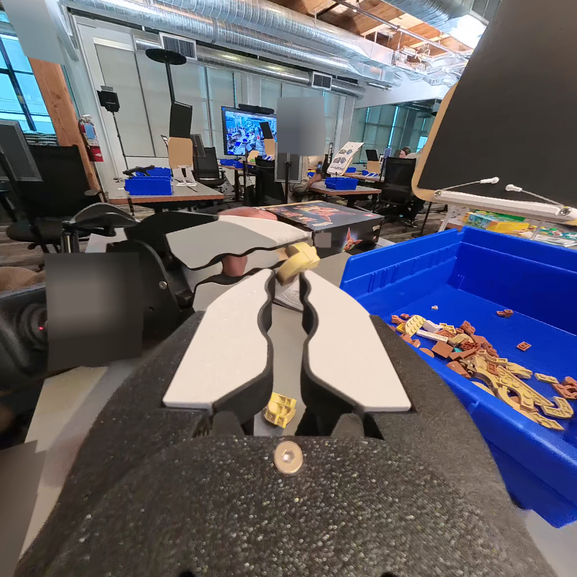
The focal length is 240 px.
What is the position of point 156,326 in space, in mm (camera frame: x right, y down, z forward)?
(-99, 28, 181)

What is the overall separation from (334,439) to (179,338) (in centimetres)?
5.8

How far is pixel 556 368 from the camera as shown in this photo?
264 mm

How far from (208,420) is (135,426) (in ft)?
0.055

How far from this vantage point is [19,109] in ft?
15.222

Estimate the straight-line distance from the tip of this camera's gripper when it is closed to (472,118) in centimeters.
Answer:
57.2

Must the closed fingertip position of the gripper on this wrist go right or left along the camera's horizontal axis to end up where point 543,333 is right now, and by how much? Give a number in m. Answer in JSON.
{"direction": "right", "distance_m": 0.333}

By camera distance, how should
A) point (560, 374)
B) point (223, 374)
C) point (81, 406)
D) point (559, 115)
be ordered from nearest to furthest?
point (223, 374) < point (81, 406) < point (560, 374) < point (559, 115)

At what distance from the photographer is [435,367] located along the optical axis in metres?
0.191

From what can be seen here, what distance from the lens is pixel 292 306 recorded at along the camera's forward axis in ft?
1.268

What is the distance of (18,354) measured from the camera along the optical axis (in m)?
0.109

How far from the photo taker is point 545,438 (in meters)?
0.146

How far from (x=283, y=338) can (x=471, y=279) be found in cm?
32.4

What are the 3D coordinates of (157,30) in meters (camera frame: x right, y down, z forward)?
(-2.351, -4.651, 4.359)

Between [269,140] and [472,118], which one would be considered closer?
[472,118]

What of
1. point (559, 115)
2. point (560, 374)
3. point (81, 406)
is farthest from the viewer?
point (559, 115)

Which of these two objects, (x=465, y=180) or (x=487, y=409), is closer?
(x=487, y=409)

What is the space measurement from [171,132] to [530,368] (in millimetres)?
2523

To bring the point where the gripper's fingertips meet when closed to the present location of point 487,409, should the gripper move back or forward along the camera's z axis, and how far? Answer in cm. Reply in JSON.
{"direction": "forward", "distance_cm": 2.0}

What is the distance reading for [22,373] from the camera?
0.361 feet

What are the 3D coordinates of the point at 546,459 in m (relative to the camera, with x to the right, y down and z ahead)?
(0.153, 0.102, 0.144)

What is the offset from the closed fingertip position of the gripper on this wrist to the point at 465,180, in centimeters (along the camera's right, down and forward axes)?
(34.7, -20.3, 33.0)

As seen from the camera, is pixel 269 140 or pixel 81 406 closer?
pixel 81 406

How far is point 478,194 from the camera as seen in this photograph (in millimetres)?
460

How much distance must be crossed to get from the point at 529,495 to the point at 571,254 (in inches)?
12.12

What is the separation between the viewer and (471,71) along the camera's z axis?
46.7cm

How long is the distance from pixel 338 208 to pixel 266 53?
5960 millimetres
